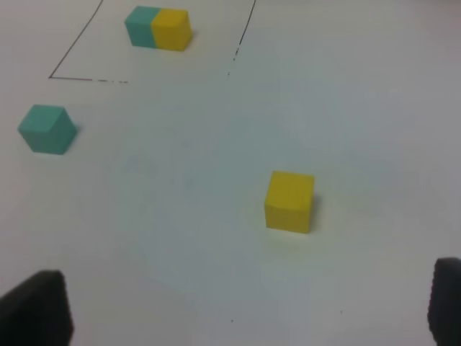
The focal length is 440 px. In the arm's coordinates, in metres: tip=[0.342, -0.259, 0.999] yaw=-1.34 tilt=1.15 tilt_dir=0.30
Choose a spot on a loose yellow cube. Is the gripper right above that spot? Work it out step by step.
Loose yellow cube: at (289, 201)
Where the gripper would land: below the image
Error right in the image ≈ 0.031 m
Error up in the image ≈ 0.183 m
Image right, in the arm's axes = (cos(yaw), sin(yaw)) = (cos(-1.34), sin(-1.34)) = (0.229, -0.973)
Image up, in the arm's axes = (-sin(yaw), cos(yaw)) = (0.973, 0.229)
Move = error right × image right + error up × image up = 0.031 × (0.229, -0.973) + 0.183 × (0.973, 0.229) = (0.185, 0.012) m
New position = tip + move = (0.342, -0.259) + (0.185, 0.012) = (0.527, -0.247) m
Distance to move = √(0.185² + 0.012²) = 0.185 m
Lined up (within 0.02 m)? 0.185 ≥ 0.02, so no
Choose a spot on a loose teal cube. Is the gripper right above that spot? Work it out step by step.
Loose teal cube: at (47, 129)
Where the gripper would land: below the image
Error right in the image ≈ -0.215 m
Error up in the image ≈ 0.298 m
Image right, in the arm's axes = (cos(yaw), sin(yaw)) = (cos(-1.34), sin(-1.34)) = (0.229, -0.973)
Image up, in the arm's axes = (-sin(yaw), cos(yaw)) = (0.973, 0.229)
Move = error right × image right + error up × image up = -0.215 × (0.229, -0.973) + 0.298 × (0.973, 0.229) = (0.241, 0.277) m
New position = tip + move = (0.342, -0.259) + (0.241, 0.277) = (0.583, 0.018) m
Distance to move = √(0.241² + 0.277²) = 0.367 m
Lined up (within 0.02 m)? 0.367 ≥ 0.02, so no
